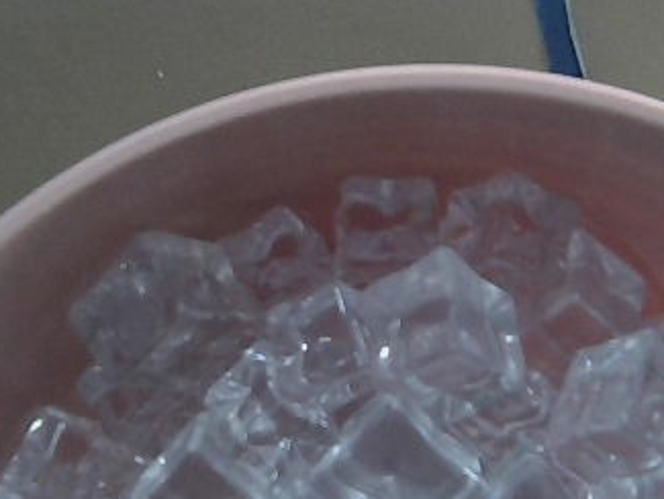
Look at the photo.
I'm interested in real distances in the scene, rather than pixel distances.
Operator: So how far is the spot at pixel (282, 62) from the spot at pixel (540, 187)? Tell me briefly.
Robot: roughly 8.7 centimetres
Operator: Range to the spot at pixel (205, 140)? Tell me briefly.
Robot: About 14.0 centimetres from the camera.
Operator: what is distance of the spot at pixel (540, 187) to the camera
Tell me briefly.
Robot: 17.5 centimetres or so.
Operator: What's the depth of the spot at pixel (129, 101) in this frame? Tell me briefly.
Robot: The depth is 23.7 centimetres.
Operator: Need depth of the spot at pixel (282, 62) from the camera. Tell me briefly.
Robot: 23.6 centimetres or so.
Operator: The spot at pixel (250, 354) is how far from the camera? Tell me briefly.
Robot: That's 17.9 centimetres.
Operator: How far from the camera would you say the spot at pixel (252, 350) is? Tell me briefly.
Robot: It's 17.9 centimetres away.
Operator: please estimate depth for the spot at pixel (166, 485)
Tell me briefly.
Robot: About 17.7 centimetres.
